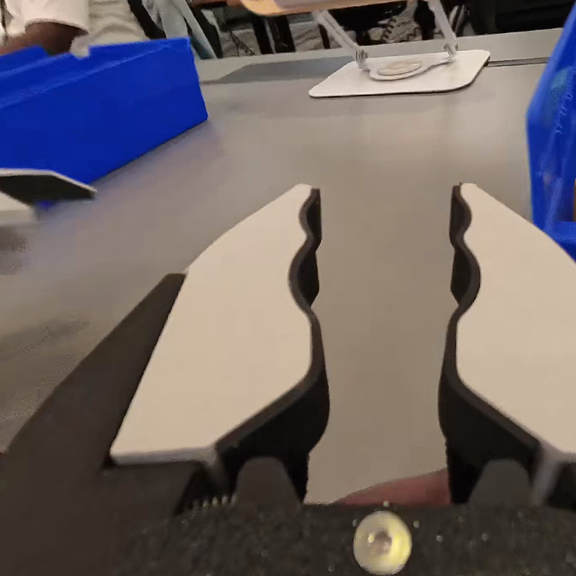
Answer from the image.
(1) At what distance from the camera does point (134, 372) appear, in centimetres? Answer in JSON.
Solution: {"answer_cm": 8.1}
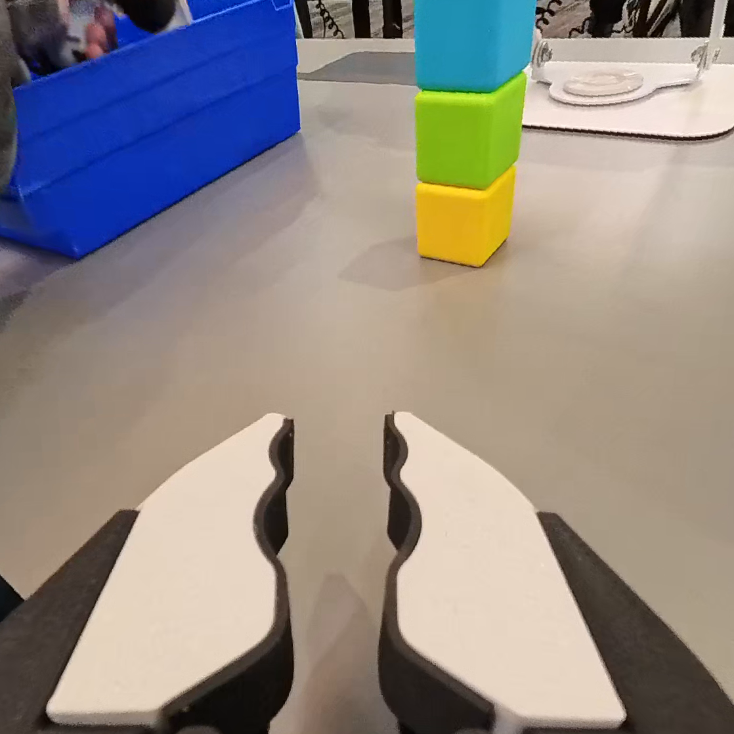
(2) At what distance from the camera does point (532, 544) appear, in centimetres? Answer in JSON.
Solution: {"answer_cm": 8.4}
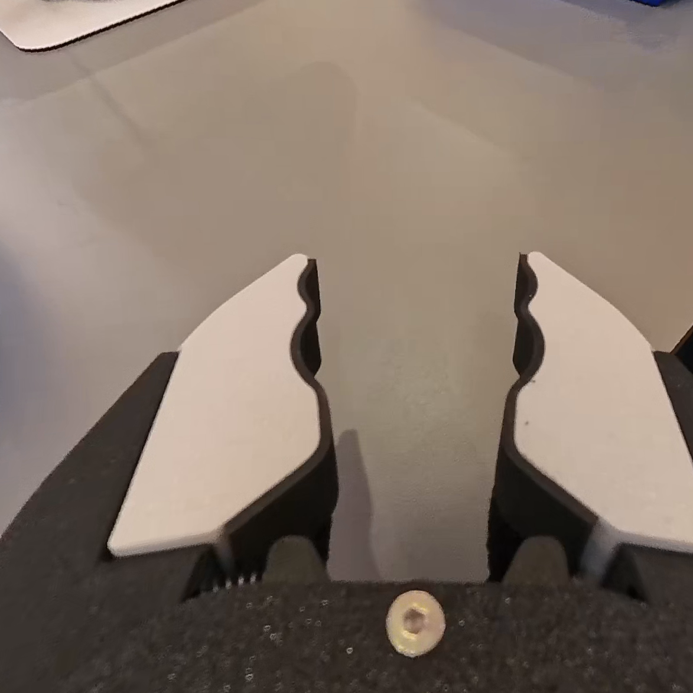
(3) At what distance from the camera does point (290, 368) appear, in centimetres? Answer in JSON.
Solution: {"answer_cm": 9.0}
